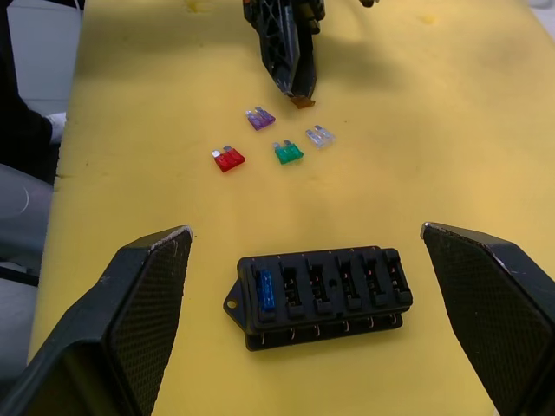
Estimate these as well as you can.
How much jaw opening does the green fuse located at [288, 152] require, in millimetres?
18 mm
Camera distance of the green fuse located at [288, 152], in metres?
0.248 m
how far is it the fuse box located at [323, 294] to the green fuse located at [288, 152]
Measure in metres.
0.111 m
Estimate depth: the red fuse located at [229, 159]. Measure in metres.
0.235 m
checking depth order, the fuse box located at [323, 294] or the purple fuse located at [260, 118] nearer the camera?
the fuse box
